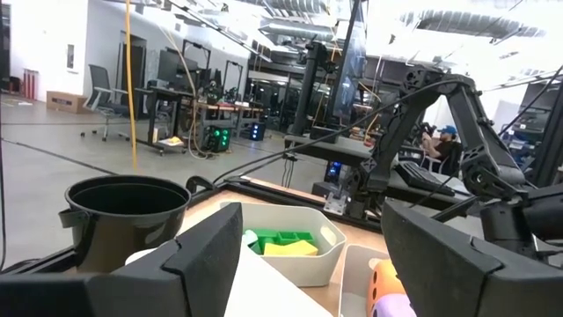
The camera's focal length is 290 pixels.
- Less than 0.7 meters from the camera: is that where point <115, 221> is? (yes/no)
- Yes.
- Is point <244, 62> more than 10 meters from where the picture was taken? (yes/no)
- No.
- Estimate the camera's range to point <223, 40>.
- 5.58 meters.
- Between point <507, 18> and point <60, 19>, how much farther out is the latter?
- 0.92 meters.
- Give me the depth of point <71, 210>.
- 0.32 meters.
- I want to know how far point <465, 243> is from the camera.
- 0.07 meters.
